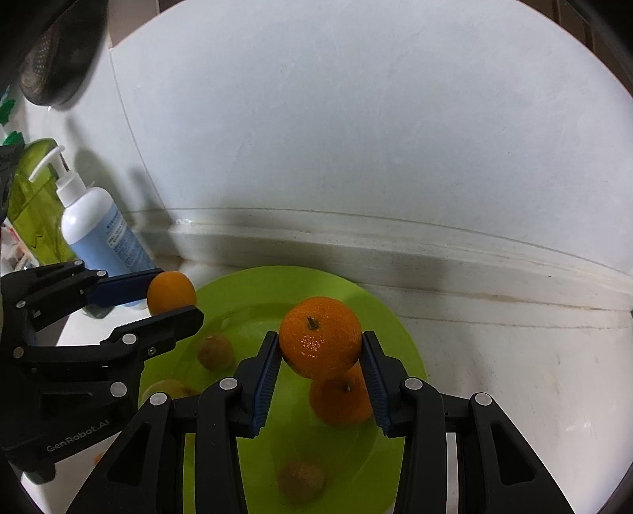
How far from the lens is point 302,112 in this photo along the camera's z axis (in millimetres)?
125

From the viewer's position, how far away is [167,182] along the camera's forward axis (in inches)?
7.26

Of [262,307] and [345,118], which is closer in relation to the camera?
[345,118]

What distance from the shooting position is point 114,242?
0.151 meters

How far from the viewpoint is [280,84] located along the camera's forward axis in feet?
0.367

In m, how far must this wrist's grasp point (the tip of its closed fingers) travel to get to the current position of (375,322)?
0.058

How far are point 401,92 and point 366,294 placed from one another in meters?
0.143

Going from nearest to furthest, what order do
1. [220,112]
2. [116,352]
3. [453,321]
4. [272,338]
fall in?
1. [116,352]
2. [272,338]
3. [220,112]
4. [453,321]

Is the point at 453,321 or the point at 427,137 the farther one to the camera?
the point at 453,321

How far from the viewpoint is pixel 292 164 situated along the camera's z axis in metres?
0.156

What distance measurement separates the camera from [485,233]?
0.530ft

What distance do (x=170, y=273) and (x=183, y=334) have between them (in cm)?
3.9

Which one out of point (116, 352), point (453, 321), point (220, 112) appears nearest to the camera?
point (116, 352)

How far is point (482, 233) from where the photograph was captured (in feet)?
0.533

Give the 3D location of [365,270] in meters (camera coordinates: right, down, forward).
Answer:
(0.038, -0.001, 0.203)

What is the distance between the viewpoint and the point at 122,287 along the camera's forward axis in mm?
111

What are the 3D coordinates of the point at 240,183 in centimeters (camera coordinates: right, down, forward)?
(-6.2, -6.9, 17.6)

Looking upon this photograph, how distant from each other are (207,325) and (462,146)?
0.228m

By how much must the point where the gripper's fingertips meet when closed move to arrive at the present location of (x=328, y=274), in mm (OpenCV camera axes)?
(6, -34, 68)

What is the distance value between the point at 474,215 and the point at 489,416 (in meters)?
0.147

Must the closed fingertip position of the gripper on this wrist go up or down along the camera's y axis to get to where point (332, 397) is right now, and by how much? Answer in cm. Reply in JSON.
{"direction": "down", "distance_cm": 3.3}

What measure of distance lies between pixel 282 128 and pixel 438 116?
9.6cm

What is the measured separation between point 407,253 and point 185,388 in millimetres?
183

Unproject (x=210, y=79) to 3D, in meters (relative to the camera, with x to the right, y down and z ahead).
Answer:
(-0.071, -0.125, 0.109)

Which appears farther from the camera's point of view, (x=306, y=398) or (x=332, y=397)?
(x=306, y=398)

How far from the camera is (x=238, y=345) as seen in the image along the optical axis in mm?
179

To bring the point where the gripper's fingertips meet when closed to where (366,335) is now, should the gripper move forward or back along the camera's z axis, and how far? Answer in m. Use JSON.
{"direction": "back", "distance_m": 0.021}
